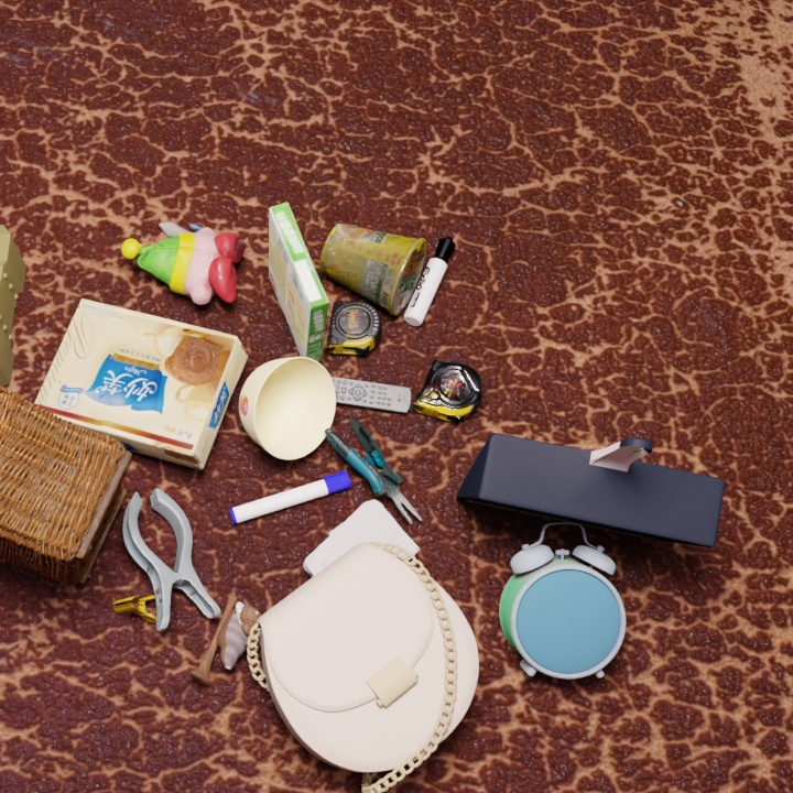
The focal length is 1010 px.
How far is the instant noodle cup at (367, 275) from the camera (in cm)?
123.0
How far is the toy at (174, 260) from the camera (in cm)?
123.0
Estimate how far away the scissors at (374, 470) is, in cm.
116.5
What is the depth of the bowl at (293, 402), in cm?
116.6
